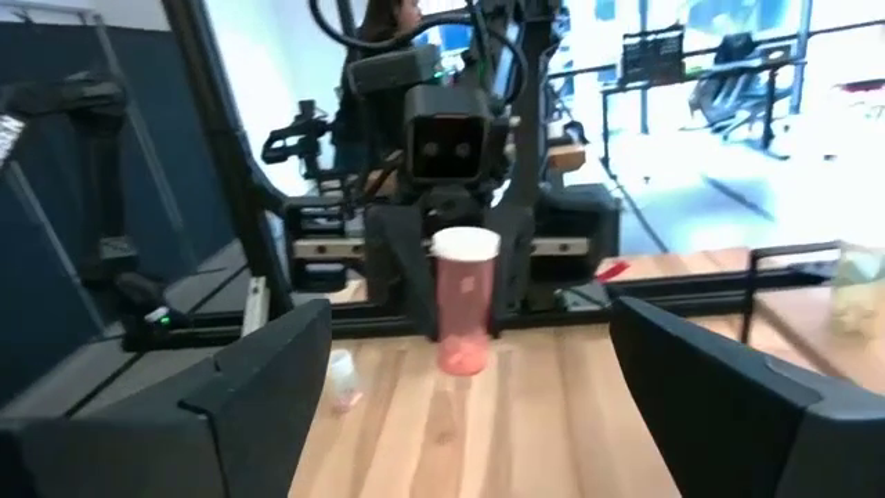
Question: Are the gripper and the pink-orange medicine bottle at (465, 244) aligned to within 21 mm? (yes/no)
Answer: yes

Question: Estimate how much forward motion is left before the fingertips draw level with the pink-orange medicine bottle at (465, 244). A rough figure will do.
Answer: Approx. 3 in.

